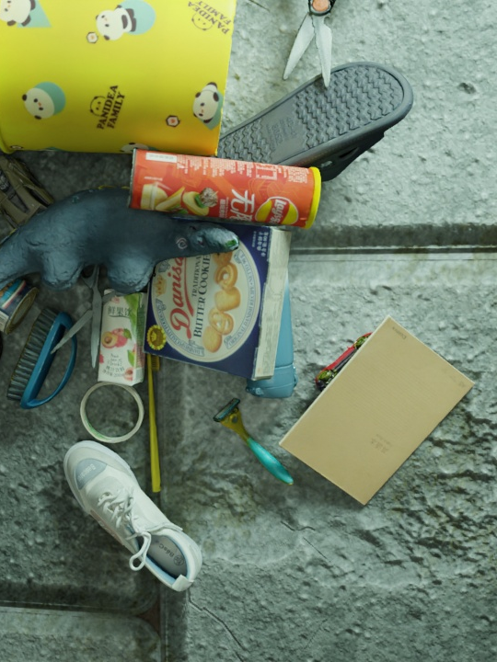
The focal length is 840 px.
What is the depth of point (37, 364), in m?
1.10
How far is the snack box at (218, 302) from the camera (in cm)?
104.2
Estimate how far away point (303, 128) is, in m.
0.99
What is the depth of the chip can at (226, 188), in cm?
97.1
